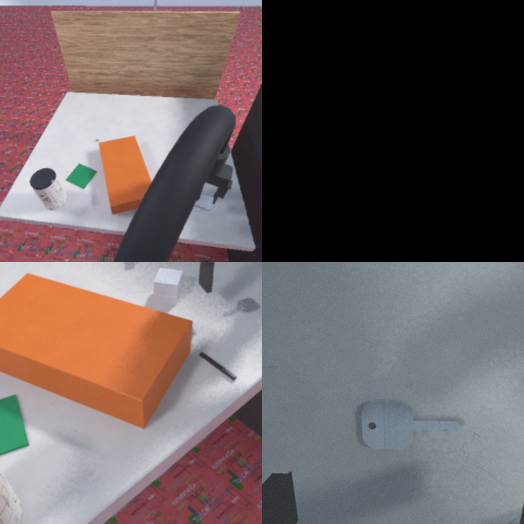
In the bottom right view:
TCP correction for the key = left: 0.7 cm; up: 1.7 cm
